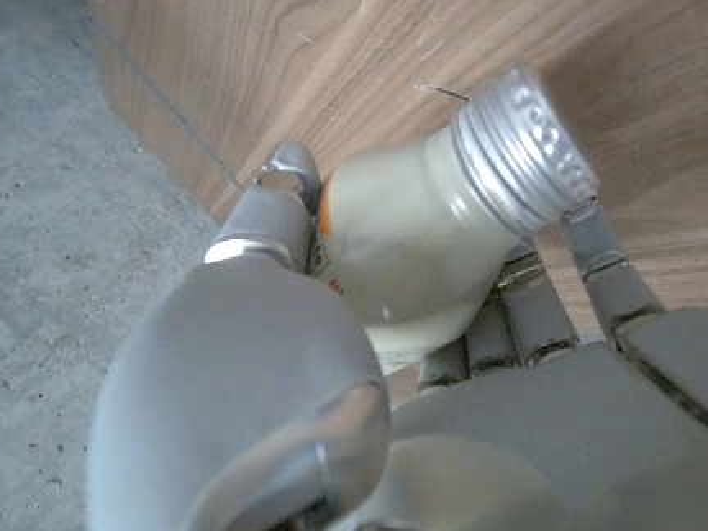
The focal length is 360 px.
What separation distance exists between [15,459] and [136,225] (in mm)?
341

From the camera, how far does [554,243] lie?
0.21m

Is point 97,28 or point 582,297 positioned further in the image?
point 97,28

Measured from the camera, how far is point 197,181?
62.8 cm

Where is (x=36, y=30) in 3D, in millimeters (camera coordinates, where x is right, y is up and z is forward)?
(-464, 323, 639)

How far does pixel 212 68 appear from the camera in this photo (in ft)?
1.21

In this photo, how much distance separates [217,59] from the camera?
0.35m

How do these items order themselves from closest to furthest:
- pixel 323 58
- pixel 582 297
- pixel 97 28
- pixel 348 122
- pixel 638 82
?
pixel 638 82 < pixel 582 297 < pixel 323 58 < pixel 348 122 < pixel 97 28

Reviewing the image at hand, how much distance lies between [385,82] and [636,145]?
0.15 meters

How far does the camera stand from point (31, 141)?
626 mm

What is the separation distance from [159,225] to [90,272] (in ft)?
0.38

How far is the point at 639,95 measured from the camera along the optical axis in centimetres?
13.9

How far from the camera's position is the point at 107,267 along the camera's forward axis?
65.3cm

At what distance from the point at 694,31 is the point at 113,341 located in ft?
2.46

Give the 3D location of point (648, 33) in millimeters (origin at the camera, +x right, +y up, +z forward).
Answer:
(113, 82, 126)

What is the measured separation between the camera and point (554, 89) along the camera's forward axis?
163mm

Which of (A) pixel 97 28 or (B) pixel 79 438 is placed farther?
(B) pixel 79 438

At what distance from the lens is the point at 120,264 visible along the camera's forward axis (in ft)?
2.17

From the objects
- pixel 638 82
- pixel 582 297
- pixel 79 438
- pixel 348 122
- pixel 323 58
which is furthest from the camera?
pixel 79 438

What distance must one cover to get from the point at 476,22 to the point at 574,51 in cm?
4.8

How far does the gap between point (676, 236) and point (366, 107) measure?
7.94 inches

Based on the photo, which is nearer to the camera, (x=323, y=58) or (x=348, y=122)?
(x=323, y=58)

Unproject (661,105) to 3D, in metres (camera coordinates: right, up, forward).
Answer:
(0.129, 0.062, 0.136)
